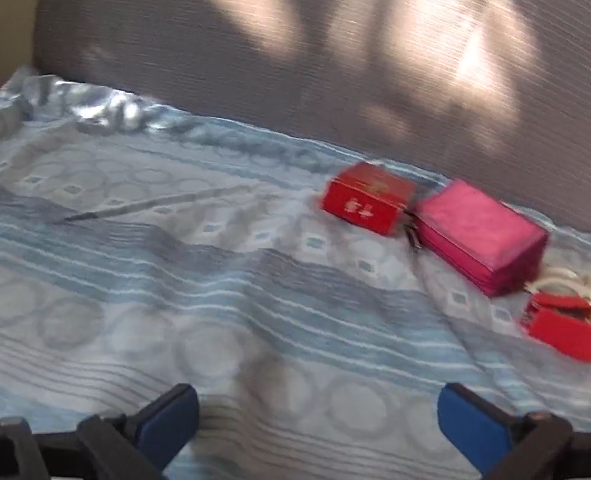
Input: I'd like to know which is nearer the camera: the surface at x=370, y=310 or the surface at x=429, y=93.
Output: The surface at x=370, y=310
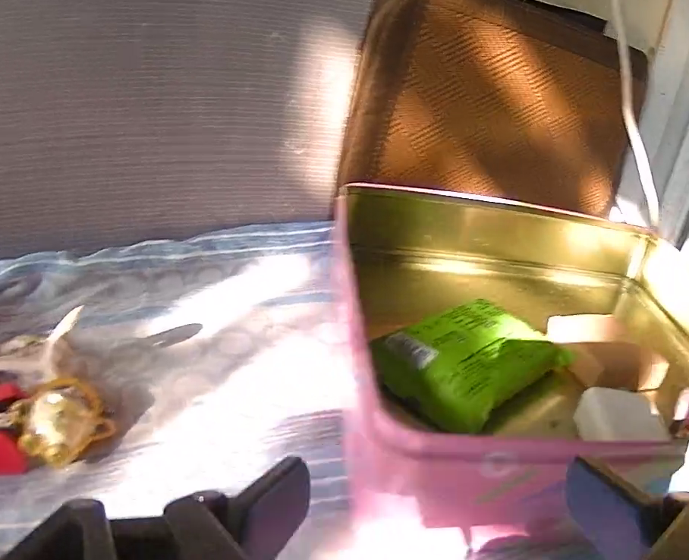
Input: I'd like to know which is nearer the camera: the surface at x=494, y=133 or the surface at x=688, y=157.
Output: The surface at x=494, y=133
